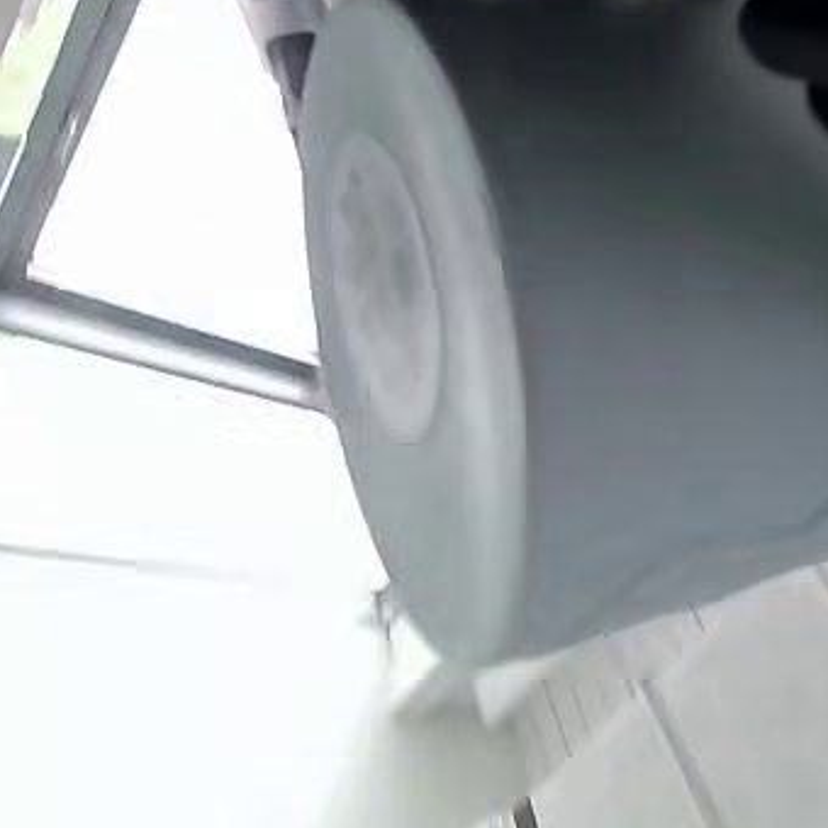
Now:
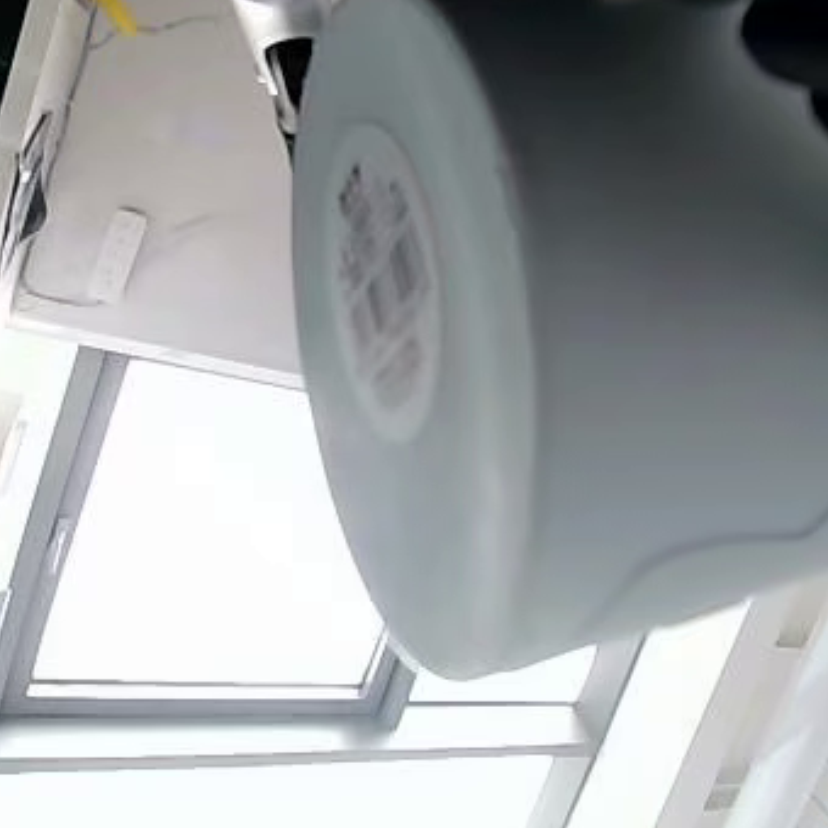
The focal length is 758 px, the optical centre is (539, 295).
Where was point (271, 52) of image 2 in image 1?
on the gripper
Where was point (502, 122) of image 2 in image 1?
moved
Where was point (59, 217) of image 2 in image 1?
out of view
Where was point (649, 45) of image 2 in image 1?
on the gripper
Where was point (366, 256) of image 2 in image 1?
moved
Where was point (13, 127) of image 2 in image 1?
out of view
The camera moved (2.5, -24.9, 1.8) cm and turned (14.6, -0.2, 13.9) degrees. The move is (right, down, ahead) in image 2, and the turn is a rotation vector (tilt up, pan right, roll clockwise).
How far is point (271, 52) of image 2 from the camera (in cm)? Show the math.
Same point in image 1: it moves with the camera, so can't triangulate
Depth ≈ 12.2 cm
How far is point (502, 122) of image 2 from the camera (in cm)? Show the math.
Same point in image 1: it moved, so can't triangulate
Depth ≈ 7.1 cm
